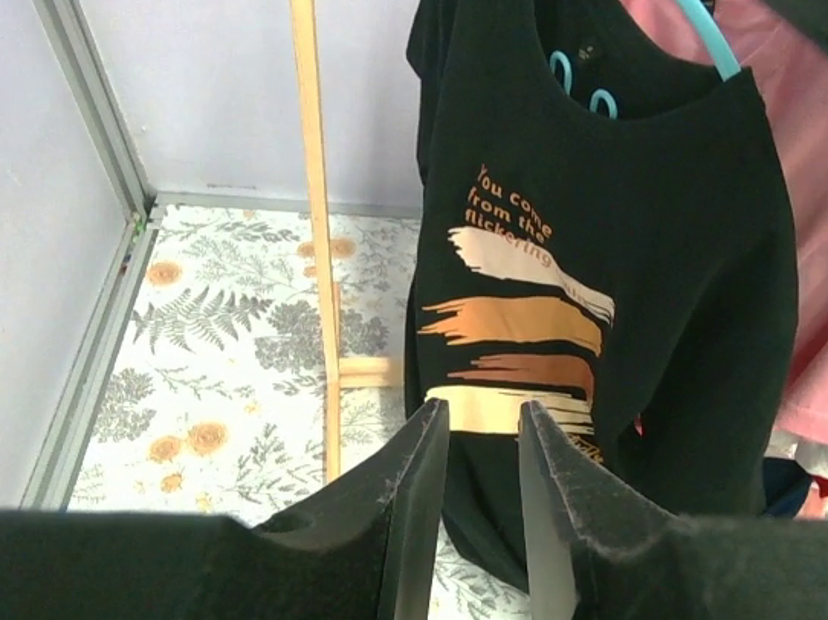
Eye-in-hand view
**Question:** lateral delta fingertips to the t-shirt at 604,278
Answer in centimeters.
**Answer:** right 8.2

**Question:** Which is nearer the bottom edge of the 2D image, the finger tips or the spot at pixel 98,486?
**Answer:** the spot at pixel 98,486

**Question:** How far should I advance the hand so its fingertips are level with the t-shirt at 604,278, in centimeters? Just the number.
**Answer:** 21.5

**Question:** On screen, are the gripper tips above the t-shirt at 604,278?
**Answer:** no

